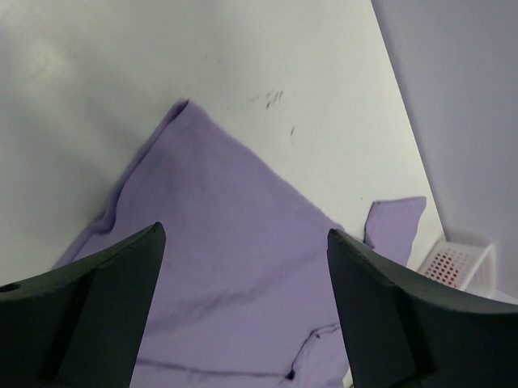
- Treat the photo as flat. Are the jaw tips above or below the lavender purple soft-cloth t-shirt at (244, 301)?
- above
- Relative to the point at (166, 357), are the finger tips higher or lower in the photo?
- higher
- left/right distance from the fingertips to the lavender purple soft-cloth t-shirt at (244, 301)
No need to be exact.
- left 13 millimeters
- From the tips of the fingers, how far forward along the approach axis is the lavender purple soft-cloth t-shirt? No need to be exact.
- 73 millimeters
